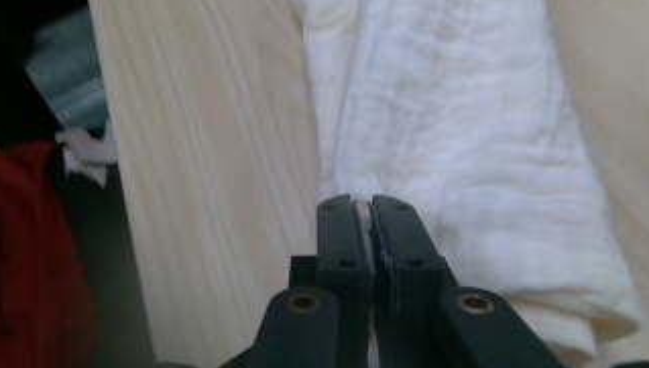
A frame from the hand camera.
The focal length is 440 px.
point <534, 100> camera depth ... 11.8 centimetres
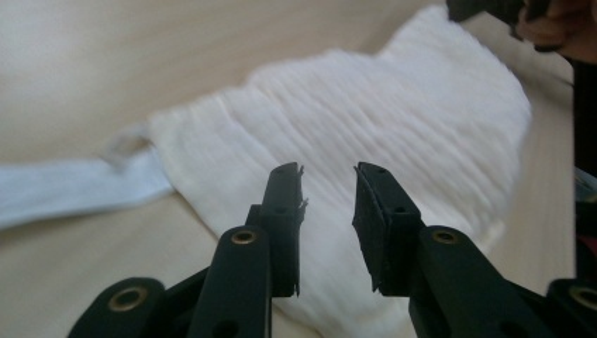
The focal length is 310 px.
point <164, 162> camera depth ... 16.3 centimetres
